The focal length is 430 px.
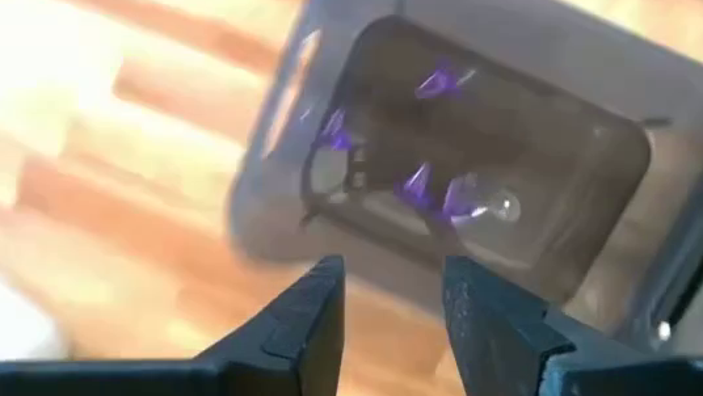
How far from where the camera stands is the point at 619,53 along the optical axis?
0.220 meters

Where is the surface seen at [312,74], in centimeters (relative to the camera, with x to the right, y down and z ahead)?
(-2.2, -6.9, 23.9)

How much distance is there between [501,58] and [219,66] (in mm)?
157

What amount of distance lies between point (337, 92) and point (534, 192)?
12.4cm

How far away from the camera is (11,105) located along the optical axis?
0.859 ft

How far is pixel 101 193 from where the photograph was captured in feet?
0.871

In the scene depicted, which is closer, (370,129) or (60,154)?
(370,129)

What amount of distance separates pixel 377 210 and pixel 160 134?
5.37 inches

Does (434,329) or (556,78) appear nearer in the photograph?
(556,78)

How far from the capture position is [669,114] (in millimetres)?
222

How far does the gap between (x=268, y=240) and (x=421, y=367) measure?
123 millimetres

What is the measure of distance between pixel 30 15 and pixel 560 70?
303mm

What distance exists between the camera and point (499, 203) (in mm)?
240

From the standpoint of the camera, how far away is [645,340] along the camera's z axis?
24.2 cm

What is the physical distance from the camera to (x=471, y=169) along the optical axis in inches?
9.40

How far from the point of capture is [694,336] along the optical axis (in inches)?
9.39

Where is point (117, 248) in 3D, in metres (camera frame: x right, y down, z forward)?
(-0.148, 0.032, 0.271)

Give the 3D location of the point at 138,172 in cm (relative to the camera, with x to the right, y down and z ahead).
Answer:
(-13.0, -1.6, 26.0)

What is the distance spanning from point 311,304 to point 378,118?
17.8cm

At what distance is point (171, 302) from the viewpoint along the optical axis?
0.273m

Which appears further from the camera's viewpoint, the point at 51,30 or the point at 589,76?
the point at 51,30
